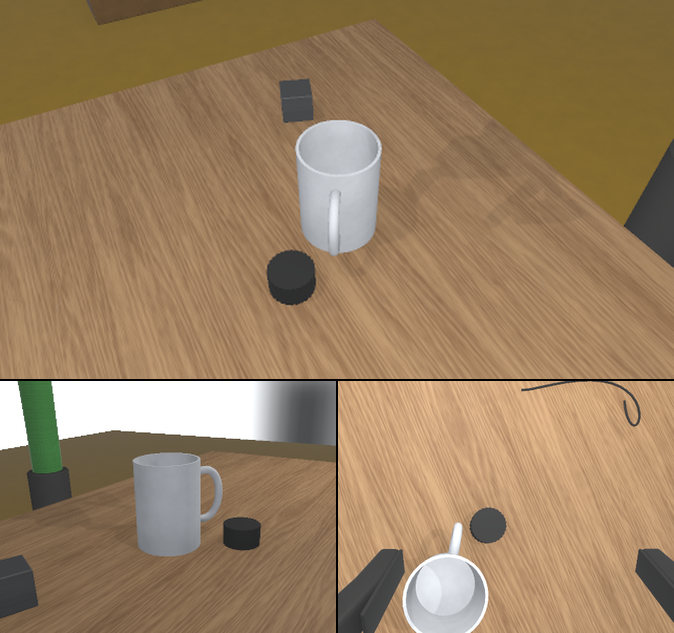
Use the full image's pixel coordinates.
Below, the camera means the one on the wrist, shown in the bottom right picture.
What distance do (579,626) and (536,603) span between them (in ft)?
0.230

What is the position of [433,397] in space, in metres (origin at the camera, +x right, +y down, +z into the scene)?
(-0.106, -0.160, 0.447)

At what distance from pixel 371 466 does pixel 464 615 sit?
231 mm

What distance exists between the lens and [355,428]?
0.420 meters

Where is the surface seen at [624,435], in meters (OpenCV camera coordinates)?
(0.191, -0.116, 0.500)

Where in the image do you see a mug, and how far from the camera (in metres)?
(446, 595), 0.412 metres

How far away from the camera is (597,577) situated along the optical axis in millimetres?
459

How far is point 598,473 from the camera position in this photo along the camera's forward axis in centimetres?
48.2

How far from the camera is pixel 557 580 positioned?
44.7 centimetres

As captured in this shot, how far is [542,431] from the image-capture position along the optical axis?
0.473 metres

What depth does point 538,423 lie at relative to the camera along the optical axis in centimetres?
47.3

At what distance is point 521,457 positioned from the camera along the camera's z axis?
0.461 metres

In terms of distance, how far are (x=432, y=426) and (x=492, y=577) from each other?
0.229 meters

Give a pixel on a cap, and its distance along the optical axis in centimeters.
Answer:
(488, 525), 41.1 centimeters

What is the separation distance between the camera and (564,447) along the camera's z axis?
0.476m
